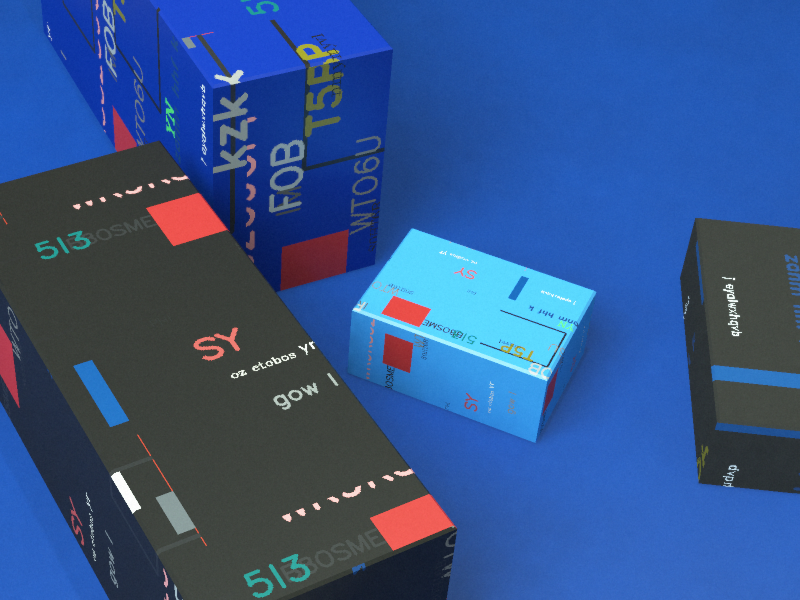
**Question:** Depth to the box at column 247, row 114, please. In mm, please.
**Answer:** 479

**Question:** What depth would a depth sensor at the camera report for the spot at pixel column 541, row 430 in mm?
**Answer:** 494

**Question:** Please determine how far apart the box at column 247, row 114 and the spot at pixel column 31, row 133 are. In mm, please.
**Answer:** 144

